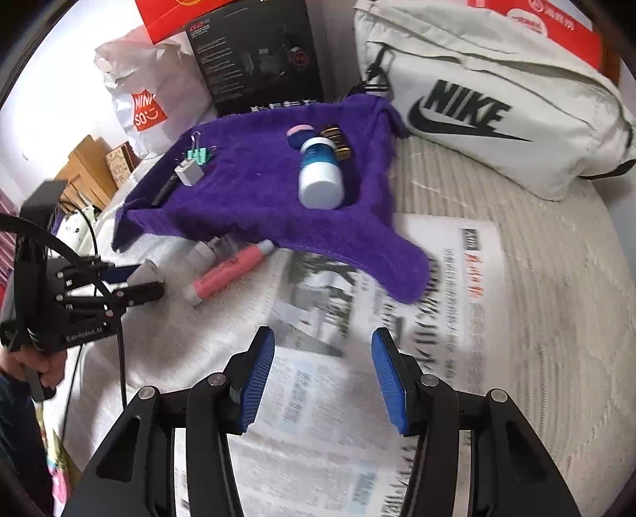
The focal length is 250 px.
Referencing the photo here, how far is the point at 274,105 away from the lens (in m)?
0.347

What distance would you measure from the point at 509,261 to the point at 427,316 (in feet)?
0.309

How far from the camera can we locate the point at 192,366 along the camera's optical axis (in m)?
0.159

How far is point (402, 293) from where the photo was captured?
0.156 metres

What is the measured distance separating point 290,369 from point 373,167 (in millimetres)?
167

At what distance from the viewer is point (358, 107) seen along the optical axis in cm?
25.6

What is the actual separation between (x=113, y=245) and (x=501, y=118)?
47.3cm

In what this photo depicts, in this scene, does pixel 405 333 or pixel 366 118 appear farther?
pixel 366 118

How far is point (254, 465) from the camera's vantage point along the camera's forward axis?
0.378 feet

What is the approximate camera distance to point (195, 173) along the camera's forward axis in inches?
10.82

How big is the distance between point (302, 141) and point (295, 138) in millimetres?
10

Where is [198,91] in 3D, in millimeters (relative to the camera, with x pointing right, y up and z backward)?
(-230, 329, -316)

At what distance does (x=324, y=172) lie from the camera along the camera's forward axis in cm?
18.7

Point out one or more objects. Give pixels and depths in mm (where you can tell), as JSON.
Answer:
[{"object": "pink marker", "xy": [228, 273], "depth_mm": 187}, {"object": "blue-labelled white bottle", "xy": [321, 175], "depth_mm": 185}, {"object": "green binder clip", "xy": [200, 155]}, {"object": "fuzzy purple towel", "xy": [254, 199], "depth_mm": 237}, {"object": "boxy white charger", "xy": [188, 173], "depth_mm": 265}]

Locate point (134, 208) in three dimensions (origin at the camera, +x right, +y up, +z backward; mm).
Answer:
(-251, 83, -247)

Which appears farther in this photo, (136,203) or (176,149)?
(176,149)

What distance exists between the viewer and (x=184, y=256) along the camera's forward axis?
8.72 inches

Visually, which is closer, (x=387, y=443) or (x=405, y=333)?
(x=387, y=443)
